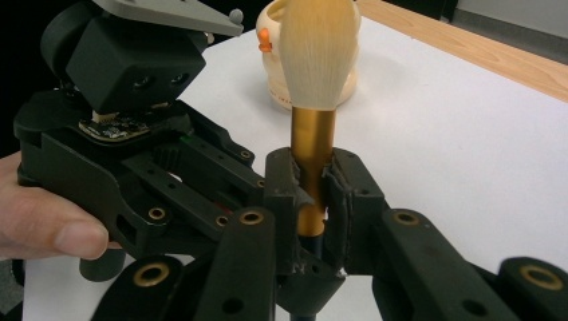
am i right that pixel (358, 182) is further from camera than pixel (544, 104)
Reply YES or NO.
=> NO
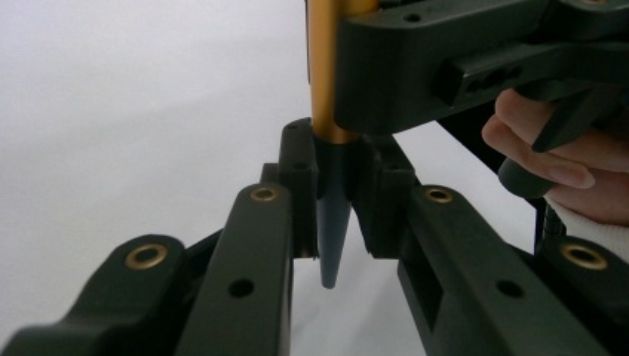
am i right that pixel (368, 324) is further from camera than the dark tapered handle at (333, 223)
Reply YES or NO.
=> YES
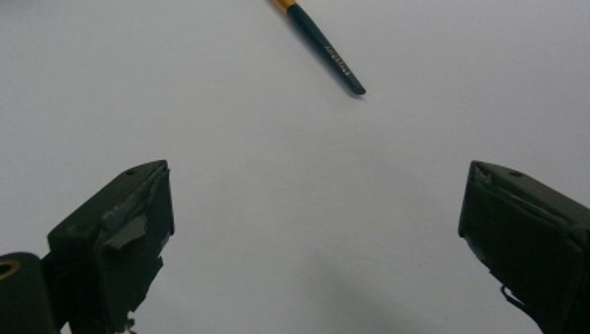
am i right that pixel (342, 253) is further from camera than pixel (463, 19)
Reply YES or NO.
=> NO
